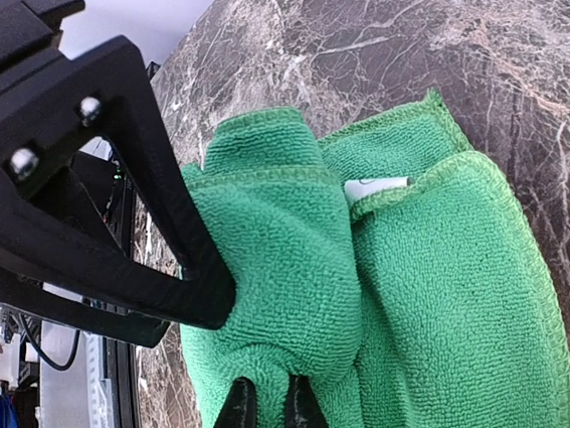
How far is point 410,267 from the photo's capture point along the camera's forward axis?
0.101 m

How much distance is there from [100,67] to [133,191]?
281mm

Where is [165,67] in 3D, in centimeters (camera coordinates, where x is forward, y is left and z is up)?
(38.2, 14.6, 18.1)

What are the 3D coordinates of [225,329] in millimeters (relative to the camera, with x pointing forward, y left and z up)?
(92, 16, -32)

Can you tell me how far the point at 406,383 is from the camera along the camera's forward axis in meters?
0.092

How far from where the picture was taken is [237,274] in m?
0.096

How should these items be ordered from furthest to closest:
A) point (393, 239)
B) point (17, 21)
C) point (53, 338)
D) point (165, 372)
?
point (53, 338) → point (165, 372) → point (393, 239) → point (17, 21)

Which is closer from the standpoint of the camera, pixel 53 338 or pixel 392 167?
pixel 392 167

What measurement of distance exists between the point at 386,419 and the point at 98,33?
519 mm

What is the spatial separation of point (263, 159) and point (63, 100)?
63 millimetres

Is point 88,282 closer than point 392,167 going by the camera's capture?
Yes

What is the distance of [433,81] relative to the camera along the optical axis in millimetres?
124

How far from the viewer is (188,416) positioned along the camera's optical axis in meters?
0.171

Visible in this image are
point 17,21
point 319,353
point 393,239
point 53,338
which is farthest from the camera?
point 53,338

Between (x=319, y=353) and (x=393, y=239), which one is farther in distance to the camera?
(x=393, y=239)

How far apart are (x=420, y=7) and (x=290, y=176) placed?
114 millimetres

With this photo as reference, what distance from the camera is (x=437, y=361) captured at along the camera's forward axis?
3.43 inches

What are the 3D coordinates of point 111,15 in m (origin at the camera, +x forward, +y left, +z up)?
(0.365, 0.228, 0.264)

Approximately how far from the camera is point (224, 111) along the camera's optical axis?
0.235 metres

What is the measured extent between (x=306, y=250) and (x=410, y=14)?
12.8cm

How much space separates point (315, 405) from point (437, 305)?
0.046m

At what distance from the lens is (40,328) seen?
0.542 meters

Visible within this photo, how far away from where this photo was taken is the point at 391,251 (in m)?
0.105
